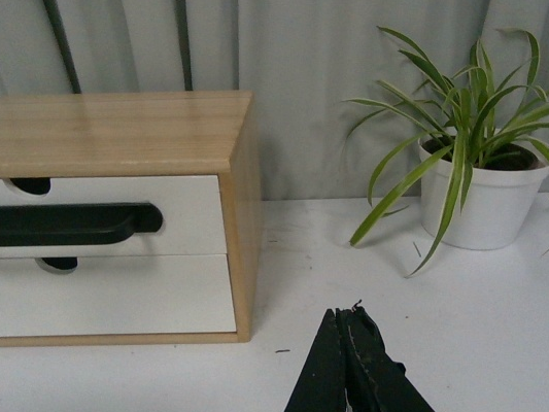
(1) What's the z-distance of the spot at pixel (75, 262) from the camera? Roughly is fine. Tell me briefly.
Solution: 39cm or so.
(2) Taking depth into account, what's the distance between the spot at pixel (237, 20) and the spot at pixel (397, 283)? Roughly is fine. Tell me briefly.
Solution: Somewhere around 40cm.
(3) what depth is the spot at pixel (92, 101) at
Roughly is fine. Tell me briefly.
Solution: It's 54cm away.
(4) is the camera less than 100cm away from the spot at pixel (237, 20)
Solution: yep
(5) Could you estimate how far the spot at pixel (472, 163) is from the camera? Roughly is fine. Tell me briefly.
Solution: 52cm, roughly.
